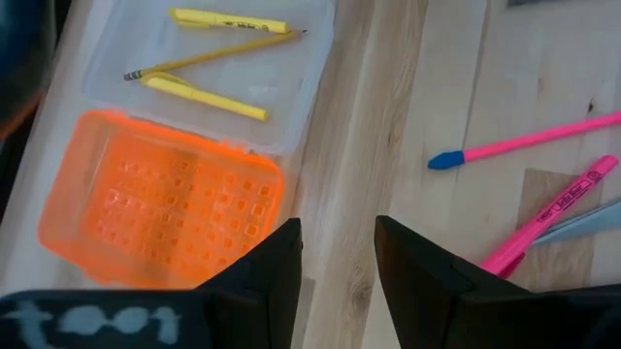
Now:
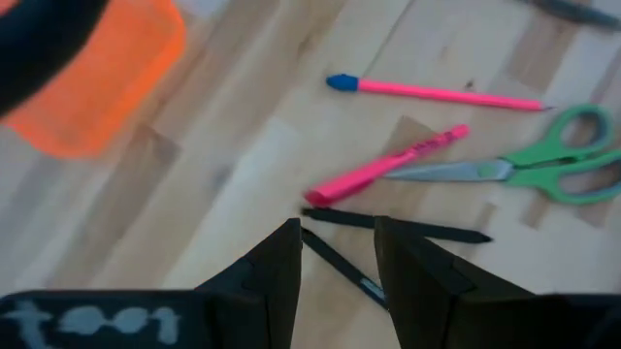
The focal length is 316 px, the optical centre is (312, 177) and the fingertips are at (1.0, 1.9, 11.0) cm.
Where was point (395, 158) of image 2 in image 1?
[540, 222]
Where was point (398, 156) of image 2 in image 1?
[542, 219]
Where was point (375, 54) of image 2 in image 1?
[467, 119]
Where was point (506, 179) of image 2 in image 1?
out of view
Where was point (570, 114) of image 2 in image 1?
out of view
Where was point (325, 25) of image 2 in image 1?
[403, 109]
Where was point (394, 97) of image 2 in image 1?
[507, 153]
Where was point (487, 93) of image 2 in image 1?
[616, 109]
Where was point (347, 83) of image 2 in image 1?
[451, 160]
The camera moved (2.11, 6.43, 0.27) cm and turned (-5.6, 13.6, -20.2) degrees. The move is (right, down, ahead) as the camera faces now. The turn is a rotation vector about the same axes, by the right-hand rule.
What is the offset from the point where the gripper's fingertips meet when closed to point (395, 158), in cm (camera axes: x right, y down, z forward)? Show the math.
Match in image 1: (540, 222)
Lens distortion: small
With the camera's turn undone = (540, 222) rotated by (5.6, -13.6, 20.2) degrees = (420, 241)
Disparity in y = 241 − 158 = 83 px
Pixels from centre = 241 − 177 = 64 px
Depth = (focal length × move down − pixels from centre × move ahead) / disparity = (316 × 6.43 − 64 × 0.27) / 83 = (2031.88 − 17.28) / 83 = 2014.6 / 83 = 24.3 cm
Right of the camera = (x − centre x) × depth / focal length = (395 − 312) × 24.3 / 316 = 6.4 cm
Down from the camera = (y − centre y) × depth / focal length = (158 − 177) × 24.3 / 316 = -1.5 cm
From the fingertips = (right, down, depth) − fingertips = (6.4, -1.5, 24.3) − (1.0, 1.9, 11.0) = (5.4, -3.4, 13.3) cm
Would closing now pinch that exact spot? no
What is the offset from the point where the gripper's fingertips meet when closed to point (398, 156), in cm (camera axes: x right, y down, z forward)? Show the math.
Match in image 1: (542, 219)
Lens distortion: small
With the camera's turn undone = (542, 219) rotated by (5.6, -13.6, 20.2) degrees = (422, 240)
Disparity in y = 240 − 156 = 84 px
Pixels from centre = 240 − 177 = 63 px
Depth = (focal length × move down − pixels from centre × move ahead) / disparity = (316 × 6.43 − 63 × 0.27) / 84 = (2031.88 − 17.01) / 84 = 2014.87 / 84 = 24.0 cm
Right of the camera = (x − centre x) × depth / focal length = (398 − 312) × 24.0 / 316 = 6.5 cm
Down from the camera = (y − centre y) × depth / focal length = (156 − 177) × 24.0 / 316 = -1.6 cm
From the fingertips = (right, down, depth) − fingertips = (6.5, -1.6, 24.0) − (1.0, 1.9, 11.0) = (5.5, -3.5, 13.0) cm
Would closing now pinch that exact spot? no
